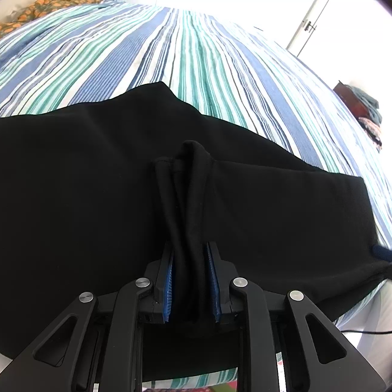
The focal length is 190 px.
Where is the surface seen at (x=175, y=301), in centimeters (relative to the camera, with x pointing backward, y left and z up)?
(-9.3, 1.1, -6.0)

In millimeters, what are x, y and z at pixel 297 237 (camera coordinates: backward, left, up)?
(-148, -93, -37)

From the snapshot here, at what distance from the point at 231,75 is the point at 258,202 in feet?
0.96

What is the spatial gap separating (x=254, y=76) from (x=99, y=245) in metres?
0.43

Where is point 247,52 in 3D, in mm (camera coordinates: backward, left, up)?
(-455, -175, 468)

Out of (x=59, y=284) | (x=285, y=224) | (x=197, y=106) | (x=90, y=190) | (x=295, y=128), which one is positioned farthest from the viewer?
(x=295, y=128)

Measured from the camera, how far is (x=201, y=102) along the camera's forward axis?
0.23 meters

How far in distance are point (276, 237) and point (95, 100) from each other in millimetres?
246

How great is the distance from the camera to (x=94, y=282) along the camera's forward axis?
9.5 centimetres

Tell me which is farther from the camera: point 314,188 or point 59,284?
point 314,188

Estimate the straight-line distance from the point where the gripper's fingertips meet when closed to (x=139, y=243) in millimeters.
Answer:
35

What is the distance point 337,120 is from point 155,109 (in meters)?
0.59

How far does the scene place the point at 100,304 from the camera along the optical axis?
6.1cm

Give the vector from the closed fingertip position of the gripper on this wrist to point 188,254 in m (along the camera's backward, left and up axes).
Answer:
(0.024, -0.002, 0.003)

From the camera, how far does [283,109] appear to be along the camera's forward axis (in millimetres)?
302

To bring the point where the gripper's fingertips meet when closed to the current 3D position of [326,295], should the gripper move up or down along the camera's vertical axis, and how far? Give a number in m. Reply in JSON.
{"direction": "down", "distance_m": 0.055}

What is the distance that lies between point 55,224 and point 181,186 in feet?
0.31

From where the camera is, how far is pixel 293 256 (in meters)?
0.14

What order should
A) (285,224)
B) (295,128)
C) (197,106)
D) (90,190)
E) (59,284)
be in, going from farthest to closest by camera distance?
1. (295,128)
2. (197,106)
3. (285,224)
4. (90,190)
5. (59,284)

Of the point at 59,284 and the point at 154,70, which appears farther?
the point at 154,70

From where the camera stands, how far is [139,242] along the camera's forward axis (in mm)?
114

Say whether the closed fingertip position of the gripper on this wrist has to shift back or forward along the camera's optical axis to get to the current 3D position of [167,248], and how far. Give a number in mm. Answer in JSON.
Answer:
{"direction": "back", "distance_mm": 25}

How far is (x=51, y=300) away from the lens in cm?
7.8

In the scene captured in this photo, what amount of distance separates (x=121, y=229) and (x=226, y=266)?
0.07 meters

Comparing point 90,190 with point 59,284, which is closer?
point 59,284

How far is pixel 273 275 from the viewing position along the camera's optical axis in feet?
0.42

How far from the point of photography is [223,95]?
25.8 centimetres
